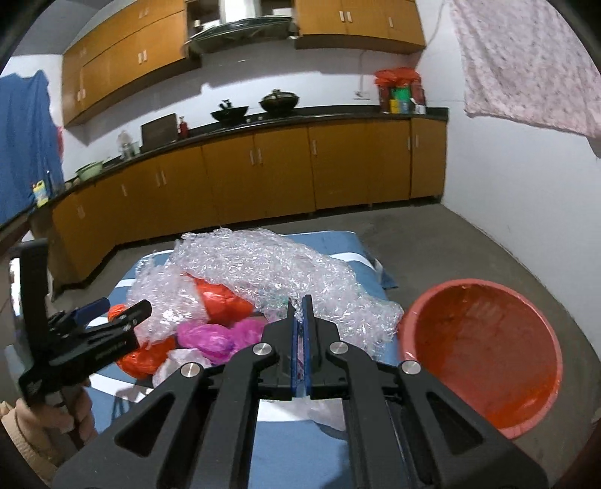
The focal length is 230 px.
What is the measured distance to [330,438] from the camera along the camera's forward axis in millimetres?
157

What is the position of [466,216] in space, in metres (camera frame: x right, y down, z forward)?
(1.304, -0.220, 1.476)

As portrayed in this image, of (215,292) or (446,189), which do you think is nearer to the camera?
(215,292)

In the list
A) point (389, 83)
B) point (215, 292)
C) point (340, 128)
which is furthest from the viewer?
point (389, 83)

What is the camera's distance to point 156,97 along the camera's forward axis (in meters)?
1.581

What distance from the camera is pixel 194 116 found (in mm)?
1737

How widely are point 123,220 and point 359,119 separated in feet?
6.832

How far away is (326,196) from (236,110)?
0.956 metres

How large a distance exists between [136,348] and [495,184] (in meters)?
1.769

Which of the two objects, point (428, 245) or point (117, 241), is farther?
point (117, 241)

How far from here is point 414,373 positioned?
6.1cm

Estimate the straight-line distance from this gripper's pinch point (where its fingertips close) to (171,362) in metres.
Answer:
0.180

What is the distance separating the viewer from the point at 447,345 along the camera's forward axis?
34.8cm

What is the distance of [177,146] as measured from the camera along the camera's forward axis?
1391 mm

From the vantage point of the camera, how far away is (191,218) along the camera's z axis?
166.6cm

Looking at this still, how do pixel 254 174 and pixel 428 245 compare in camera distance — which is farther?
pixel 254 174

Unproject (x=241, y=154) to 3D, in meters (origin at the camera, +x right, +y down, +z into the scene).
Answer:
(-0.405, -0.622, 1.479)

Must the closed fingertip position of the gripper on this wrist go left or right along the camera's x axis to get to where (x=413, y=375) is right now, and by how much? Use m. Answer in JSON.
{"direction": "right", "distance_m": 0.035}

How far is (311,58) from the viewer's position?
1.584 m

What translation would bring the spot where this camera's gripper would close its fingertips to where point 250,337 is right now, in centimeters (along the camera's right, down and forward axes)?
(-5.3, 5.9, 9.2)

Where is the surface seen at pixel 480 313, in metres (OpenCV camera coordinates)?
(0.320, 0.122, 0.307)

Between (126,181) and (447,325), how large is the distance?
2.119 meters

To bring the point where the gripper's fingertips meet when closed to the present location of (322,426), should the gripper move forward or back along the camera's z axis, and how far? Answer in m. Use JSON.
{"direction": "forward", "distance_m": 0.042}

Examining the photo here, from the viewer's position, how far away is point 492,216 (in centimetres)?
117.6

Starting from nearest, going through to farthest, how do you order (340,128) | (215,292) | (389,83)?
(215,292), (340,128), (389,83)

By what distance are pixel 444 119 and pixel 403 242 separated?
3.669ft

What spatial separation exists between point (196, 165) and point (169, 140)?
27.09 inches
